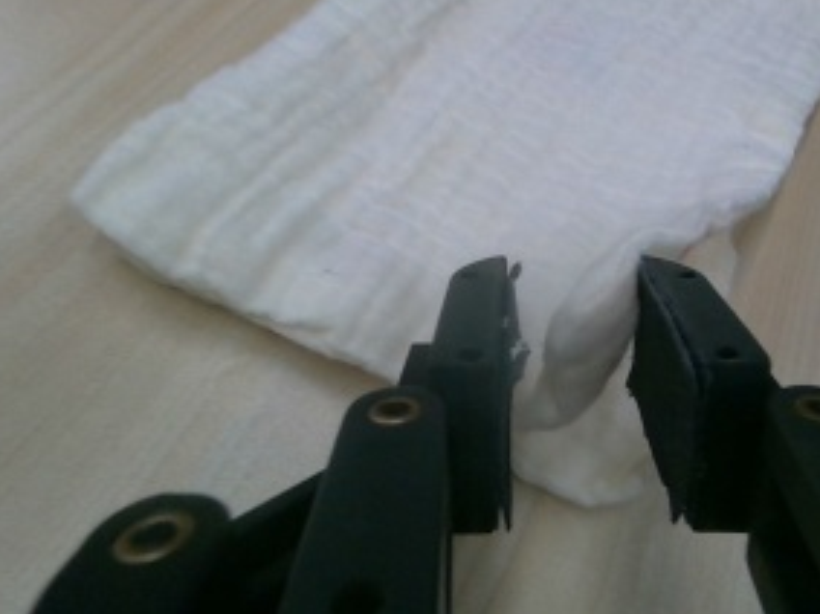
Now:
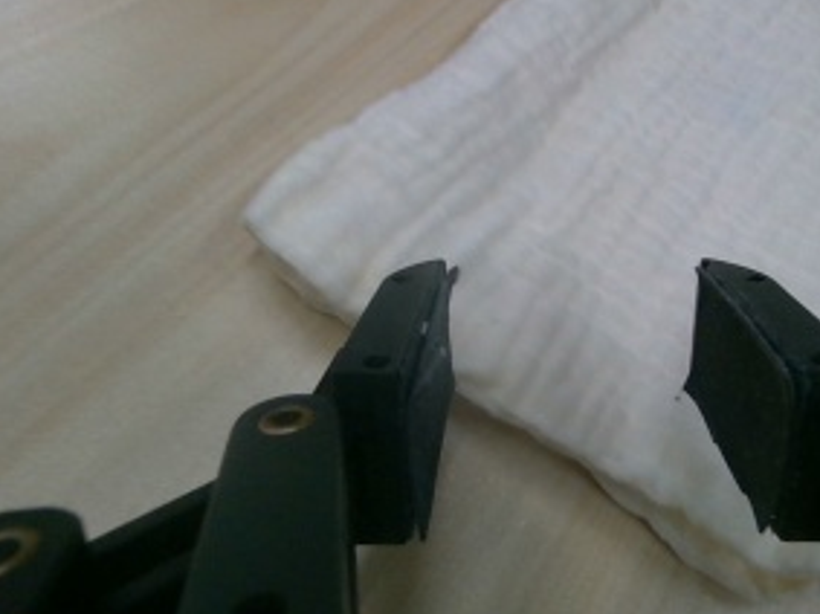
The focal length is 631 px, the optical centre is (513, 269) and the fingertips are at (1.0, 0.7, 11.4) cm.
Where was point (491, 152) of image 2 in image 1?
[323, 117]
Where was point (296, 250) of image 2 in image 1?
[118, 225]
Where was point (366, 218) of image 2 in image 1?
[192, 190]
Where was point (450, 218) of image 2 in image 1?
[282, 183]
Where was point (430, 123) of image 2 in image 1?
[257, 94]
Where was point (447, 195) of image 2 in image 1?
[278, 161]
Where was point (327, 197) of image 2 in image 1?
[151, 173]
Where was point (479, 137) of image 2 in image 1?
[310, 104]
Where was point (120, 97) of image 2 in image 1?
out of view
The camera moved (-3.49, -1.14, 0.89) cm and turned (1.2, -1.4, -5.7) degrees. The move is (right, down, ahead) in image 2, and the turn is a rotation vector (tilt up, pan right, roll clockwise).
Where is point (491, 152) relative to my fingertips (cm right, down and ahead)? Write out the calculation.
Same point in image 1: (323, 117)
Lens distortion: small
Without the rotation = (323, 117) rotated by (-1.2, 1.4, 5.7) degrees = (356, 115)
Parallax in x = 356 - 491 = -135 px
Pixels from centre = 356 - 513 = -157 px
Depth = (focal length * move right - pixels from centre * move ahead) / parallax = (631 * (-3.49) - (-157) * 0.89) / (-135) = (-2202.19 - (-139.73)) / (-135) = -2062.46 / (-135) = 15.3 cm
Right of the camera = (x - centre x) * depth / focal length = (491 - 513) * 15.3 / 631 = -0.5 cm
Down from the camera = (y - centre y) * depth / focal length = (152 - 269) * 15.3 / 631 = -2.8 cm
Offset = (right, down, depth) - fingertips = (-0.5, -2.8, 15.3) - (1.0, 0.7, 11.4) = (-1.5, -3.5, 3.9) cm
Would the fingertips close on that exact spot? no
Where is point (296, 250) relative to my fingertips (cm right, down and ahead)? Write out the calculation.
Same point in image 1: (118, 225)
Lens distortion: small
Without the rotation = (118, 225) rotated by (-1.2, 1.4, 5.7) degrees = (145, 201)
Parallax in x = 145 - 296 = -151 px
Pixels from centre = 145 - 513 = -368 px
Depth = (focal length * move right - pixels from centre * move ahead) / parallax = (631 * (-3.49) - (-368) * 0.89) / (-151) = (-2202.19 - (-327.52)) / (-151) = -1874.67 / (-151) = 12.4 cm
Right of the camera = (x - centre x) * depth / focal length = (296 - 513) * 12.4 / 631 = -4.3 cm
Down from the camera = (y - centre y) * depth / focal length = (250 - 269) * 12.4 / 631 = -0.4 cm
Offset = (right, down, depth) - fingertips = (-4.3, -0.4, 12.4) - (1.0, 0.7, 11.4) = (-5.3, -1.1, 1.0) cm
Would the fingertips close on that exact spot? no
